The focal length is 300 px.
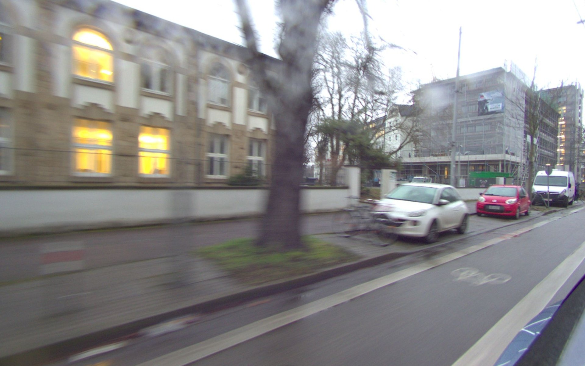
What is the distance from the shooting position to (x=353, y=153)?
66.4ft

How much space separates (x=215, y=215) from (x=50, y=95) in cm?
799

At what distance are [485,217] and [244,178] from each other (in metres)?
10.8

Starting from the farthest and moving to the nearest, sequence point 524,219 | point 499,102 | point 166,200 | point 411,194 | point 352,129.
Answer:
point 499,102 > point 352,129 > point 524,219 > point 411,194 > point 166,200

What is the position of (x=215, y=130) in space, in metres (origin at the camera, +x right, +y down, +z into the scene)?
(-3.72, -2.44, 15.48)

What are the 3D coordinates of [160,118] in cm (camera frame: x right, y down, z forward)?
(-579, -266, 1369)

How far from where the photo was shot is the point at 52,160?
36.8 feet

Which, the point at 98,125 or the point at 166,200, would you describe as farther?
the point at 98,125

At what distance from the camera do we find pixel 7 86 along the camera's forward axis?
10.5 m

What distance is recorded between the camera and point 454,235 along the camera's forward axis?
8627mm

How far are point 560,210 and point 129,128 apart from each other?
22910 millimetres

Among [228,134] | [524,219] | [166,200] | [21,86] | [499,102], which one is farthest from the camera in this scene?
[499,102]

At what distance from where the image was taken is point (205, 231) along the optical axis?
28.2 feet

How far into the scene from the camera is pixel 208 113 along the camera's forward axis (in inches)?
602

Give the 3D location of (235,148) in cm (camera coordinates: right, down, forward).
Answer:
(-285, -161, 1629)

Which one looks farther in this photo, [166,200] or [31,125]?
[31,125]

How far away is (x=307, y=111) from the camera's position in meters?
5.48

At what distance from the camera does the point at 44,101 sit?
36.2ft

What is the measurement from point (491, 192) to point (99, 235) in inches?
622

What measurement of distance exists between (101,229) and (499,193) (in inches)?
605

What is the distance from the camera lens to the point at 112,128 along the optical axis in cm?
1260

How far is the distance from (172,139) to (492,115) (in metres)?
57.0
